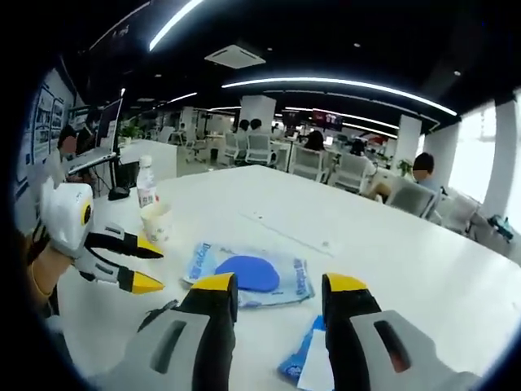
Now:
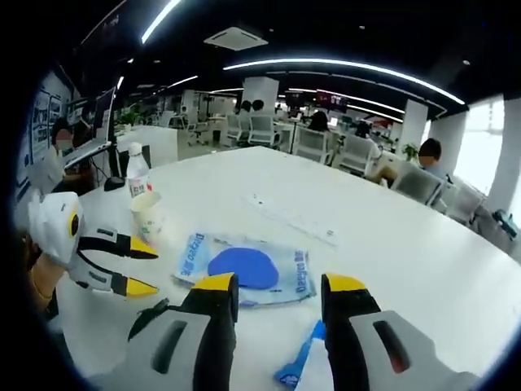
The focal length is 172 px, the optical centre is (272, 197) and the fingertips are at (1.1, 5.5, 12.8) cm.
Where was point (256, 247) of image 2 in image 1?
[259, 255]
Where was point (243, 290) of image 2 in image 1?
[248, 292]
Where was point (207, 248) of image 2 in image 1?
[214, 256]
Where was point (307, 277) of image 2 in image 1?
[306, 281]
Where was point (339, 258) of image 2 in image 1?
[336, 265]
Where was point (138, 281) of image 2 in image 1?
[144, 275]
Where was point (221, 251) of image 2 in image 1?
[226, 258]
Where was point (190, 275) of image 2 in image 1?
[197, 279]
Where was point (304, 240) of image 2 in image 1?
[301, 250]
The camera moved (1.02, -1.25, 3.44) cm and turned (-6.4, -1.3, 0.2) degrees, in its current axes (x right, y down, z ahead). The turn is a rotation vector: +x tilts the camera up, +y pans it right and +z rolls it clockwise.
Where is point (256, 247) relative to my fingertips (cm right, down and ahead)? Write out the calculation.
In image 1: (259, 255)
Lens distortion: too large to triangulate
Depth by eye: about 29.6 cm
Right of the camera: about -2.7 cm
Down from the camera: about 8.8 cm
From the fingertips = (right, down, depth) - fingertips = (-2.7, 8.8, 29.6) - (1.1, 5.5, 12.8) = (-3.8, 3.3, 16.8) cm
Between the fingers? no
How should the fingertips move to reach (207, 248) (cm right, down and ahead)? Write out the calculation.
In image 1: (214, 256)
Lens distortion: small
Corrected for the turn = (214, 256) rotated by (6.4, 1.3, -0.2) degrees = (220, 235)
Parallax in x = 220 - 207 = 13 px
Pixels from centre = 220 - 272 = -52 px
Depth = (focal length * move right - pixels from centre * move ahead) / parallax = (172 * 1.02 - (-52) * 3.44) / 13 = (175.44 - (-178.88)) / 13 = 354.32 / 13 = 27.3 cm
Right of the camera: about -11.1 cm
Down from the camera: about 8.8 cm
From the fingertips = (right, down, depth) - fingertips = (-11.1, 8.8, 27.3) - (1.1, 5.5, 12.8) = (-12.2, 3.3, 14.5) cm
Between the fingers? no
